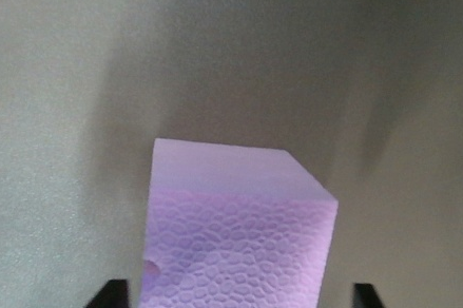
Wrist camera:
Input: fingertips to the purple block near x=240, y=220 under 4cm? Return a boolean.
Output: False
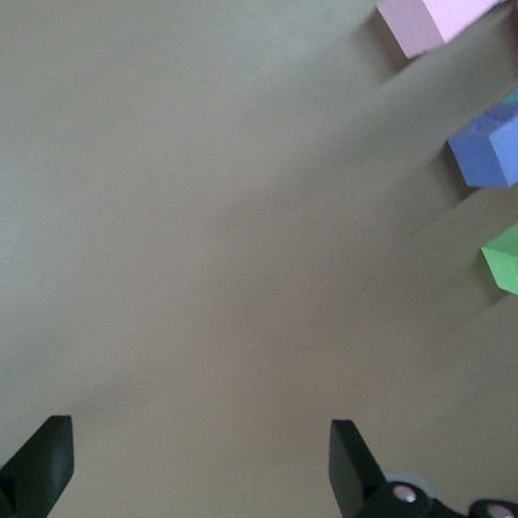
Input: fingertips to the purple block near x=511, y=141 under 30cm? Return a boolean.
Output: False
